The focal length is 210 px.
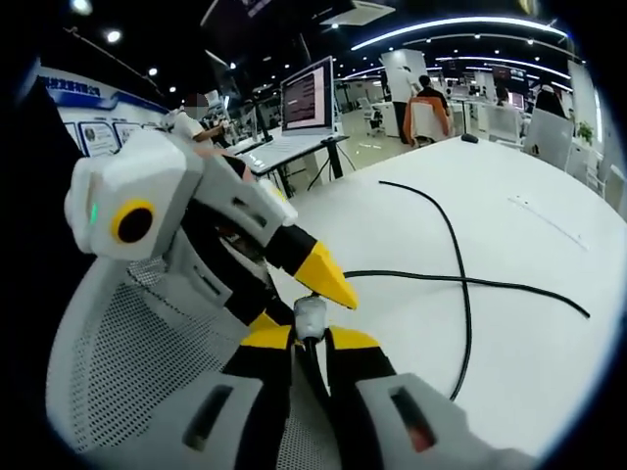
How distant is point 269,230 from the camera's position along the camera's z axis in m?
0.114

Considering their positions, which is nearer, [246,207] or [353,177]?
[246,207]

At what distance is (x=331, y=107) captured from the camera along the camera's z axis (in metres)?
0.501

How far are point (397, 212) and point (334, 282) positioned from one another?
0.360 m

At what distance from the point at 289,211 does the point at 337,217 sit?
1.179 ft

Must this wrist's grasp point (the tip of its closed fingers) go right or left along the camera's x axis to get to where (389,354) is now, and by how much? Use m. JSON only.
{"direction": "right", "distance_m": 0.085}

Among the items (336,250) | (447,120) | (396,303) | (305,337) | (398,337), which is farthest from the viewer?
(447,120)

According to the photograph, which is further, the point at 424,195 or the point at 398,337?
the point at 424,195

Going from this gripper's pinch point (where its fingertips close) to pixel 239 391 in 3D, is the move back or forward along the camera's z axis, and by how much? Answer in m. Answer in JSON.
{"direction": "back", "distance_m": 0.075}

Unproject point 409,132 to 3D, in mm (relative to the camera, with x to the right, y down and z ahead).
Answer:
(1413, -1579, 2590)

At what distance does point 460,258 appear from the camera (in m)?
0.279

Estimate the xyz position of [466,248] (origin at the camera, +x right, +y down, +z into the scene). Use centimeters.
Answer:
(26.8, 1.8, 29.4)

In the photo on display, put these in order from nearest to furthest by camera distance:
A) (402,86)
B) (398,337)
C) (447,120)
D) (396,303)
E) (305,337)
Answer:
(305,337)
(398,337)
(396,303)
(447,120)
(402,86)

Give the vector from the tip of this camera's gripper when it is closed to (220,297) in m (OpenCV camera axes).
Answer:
(-0.068, -0.022, 0.001)

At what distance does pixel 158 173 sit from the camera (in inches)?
2.98

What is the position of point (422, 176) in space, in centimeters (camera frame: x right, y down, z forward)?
(32.1, -18.2, 53.9)

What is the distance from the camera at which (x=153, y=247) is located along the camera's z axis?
9.8 centimetres

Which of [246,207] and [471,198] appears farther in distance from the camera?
[471,198]

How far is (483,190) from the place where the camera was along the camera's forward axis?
409mm

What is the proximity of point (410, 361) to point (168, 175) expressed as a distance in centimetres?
27.8

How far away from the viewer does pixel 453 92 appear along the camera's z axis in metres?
2.213

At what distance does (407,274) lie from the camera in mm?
294

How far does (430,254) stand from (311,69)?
0.663 metres

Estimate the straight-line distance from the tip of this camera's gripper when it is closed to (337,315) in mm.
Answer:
157

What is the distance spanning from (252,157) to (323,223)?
1.207ft

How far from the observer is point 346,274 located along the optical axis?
0.329 metres

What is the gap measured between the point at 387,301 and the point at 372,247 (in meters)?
0.120
